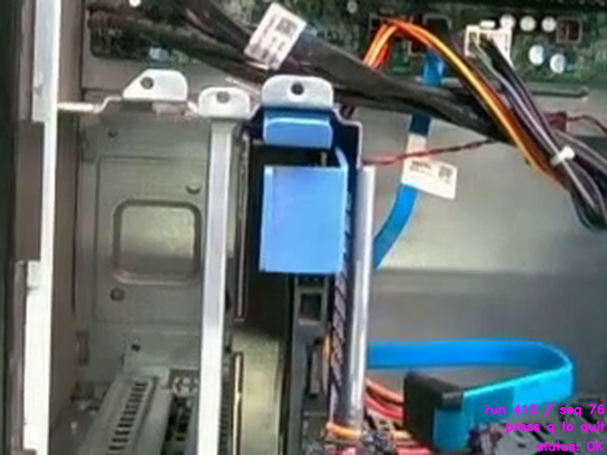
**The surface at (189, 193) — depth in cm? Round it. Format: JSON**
{"answer_cm": 35}

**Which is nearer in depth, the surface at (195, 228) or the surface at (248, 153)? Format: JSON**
{"answer": "surface at (248, 153)"}

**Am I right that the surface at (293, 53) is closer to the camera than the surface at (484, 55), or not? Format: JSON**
{"answer": true}

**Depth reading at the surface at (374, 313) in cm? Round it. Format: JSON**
{"answer_cm": 37}

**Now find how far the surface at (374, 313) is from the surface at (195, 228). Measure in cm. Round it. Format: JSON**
{"answer_cm": 9}

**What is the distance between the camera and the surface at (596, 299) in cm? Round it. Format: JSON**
{"answer_cm": 37}

